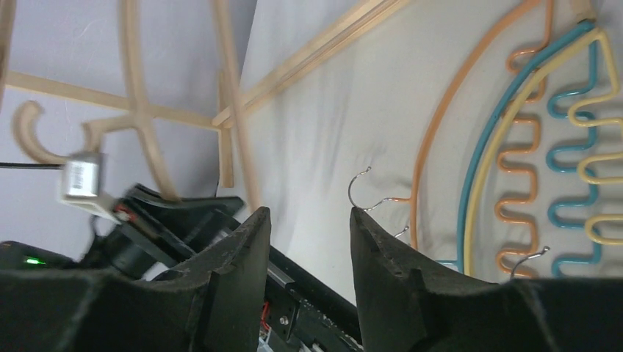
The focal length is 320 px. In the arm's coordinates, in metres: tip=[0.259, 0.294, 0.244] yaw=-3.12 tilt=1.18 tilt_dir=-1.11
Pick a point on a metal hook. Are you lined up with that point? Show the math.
Metal hook: pixel (537, 254)
Where the gripper would land if lowered straight down: (474, 210)
Error right in the picture ≈ 0.048 m
Error up in the picture ≈ -0.036 m
Picture right, in the arm's axes = (cos(yaw), sin(yaw)) = (cos(-3.12), sin(-3.12)) = (-1.000, -0.022)
Picture up, in the arm's axes = (-sin(yaw), cos(yaw)) = (0.022, -1.000)
Move = error right × picture right + error up × picture up = 0.048 × (-1.000, -0.022) + (-0.036) × (0.022, -1.000) = (-0.049, 0.035) m
Goal = tip + move = (0.259, 0.294) + (-0.049, 0.035) = (0.210, 0.329) m
Distance to move = √((-0.049)² + 0.035²) = 0.060 m
Lined up (within 0.02 m)? 0.060 ≥ 0.02, so no
